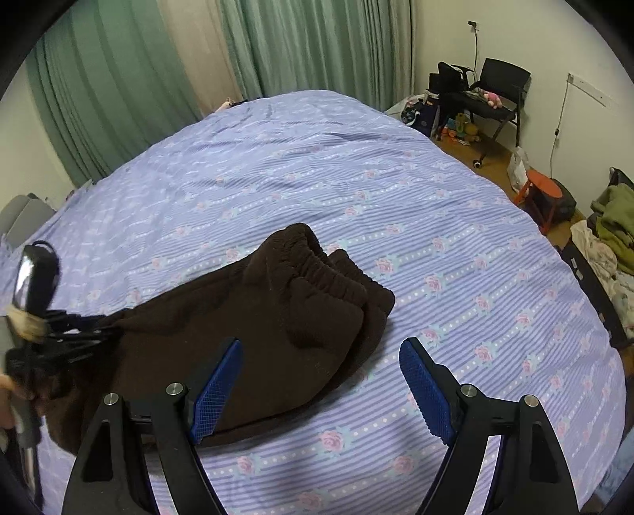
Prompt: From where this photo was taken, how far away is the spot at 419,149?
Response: That's 0.480m.

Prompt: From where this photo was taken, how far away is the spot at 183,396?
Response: That's 0.066m.

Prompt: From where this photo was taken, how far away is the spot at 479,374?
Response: That's 0.191m.

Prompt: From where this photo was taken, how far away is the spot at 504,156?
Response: That's 1.417m.

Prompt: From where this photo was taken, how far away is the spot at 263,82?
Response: That's 1.387m.

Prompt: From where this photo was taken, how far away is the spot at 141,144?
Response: That's 1.375m.

